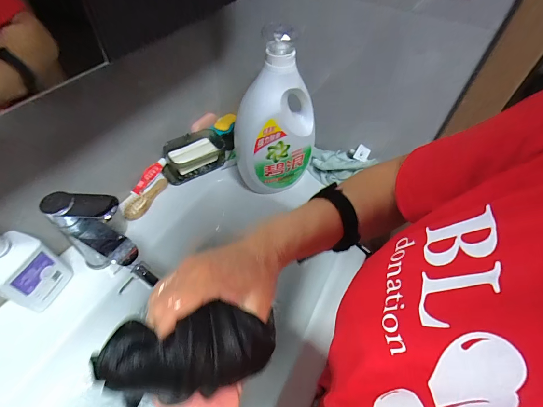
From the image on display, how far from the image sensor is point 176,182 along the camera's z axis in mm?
685

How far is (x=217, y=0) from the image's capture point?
1.956ft

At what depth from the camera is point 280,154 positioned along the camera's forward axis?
0.590m

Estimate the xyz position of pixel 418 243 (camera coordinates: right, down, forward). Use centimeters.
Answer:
(11.6, 3.1, 22.9)

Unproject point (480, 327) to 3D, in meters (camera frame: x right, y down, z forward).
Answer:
(0.119, 0.070, 0.166)

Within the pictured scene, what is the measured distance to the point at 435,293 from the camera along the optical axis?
0.189m

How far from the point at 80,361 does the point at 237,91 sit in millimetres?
743

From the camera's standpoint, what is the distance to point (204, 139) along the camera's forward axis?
717 mm

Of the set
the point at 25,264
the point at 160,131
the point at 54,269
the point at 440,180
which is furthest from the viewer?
the point at 160,131

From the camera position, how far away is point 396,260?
0.233m

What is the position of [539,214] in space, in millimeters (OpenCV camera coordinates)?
(155, 6, 166)

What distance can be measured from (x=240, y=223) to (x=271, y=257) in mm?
439

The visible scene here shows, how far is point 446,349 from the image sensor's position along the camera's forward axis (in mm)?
179

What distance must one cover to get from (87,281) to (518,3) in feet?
2.680

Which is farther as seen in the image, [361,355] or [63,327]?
[63,327]

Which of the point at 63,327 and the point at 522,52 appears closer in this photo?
the point at 522,52

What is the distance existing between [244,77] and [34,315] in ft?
2.359

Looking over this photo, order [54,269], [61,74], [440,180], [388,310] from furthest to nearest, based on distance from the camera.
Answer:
1. [61,74]
2. [54,269]
3. [440,180]
4. [388,310]

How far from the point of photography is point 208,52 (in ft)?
2.481

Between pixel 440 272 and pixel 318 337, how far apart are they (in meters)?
0.343

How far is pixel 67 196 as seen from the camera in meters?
0.444

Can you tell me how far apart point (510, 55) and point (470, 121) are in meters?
0.114

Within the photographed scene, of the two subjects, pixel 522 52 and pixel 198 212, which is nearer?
pixel 522 52
